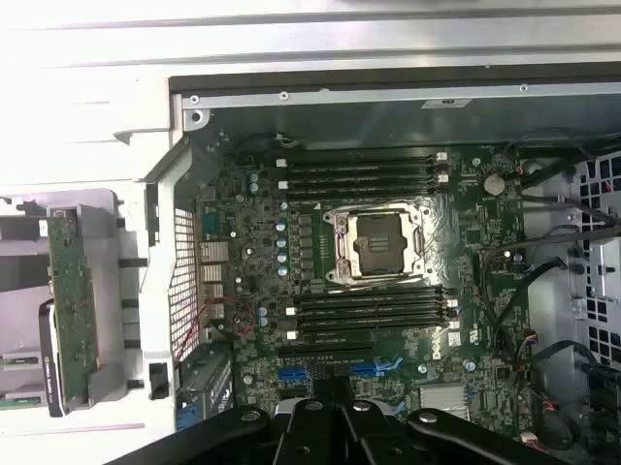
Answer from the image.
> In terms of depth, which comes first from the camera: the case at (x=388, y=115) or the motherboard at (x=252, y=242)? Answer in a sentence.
It's the case.
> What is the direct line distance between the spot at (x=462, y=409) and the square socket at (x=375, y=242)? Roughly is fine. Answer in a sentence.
I get 176 mm.
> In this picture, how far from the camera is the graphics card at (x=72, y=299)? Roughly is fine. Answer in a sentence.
It's about 314 mm away.
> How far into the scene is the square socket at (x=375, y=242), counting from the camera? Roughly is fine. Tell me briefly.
358 mm, roughly.
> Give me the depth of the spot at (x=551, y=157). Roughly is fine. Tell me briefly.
Close to 374 mm.
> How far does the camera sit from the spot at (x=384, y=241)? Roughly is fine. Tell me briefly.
About 359 mm from the camera.
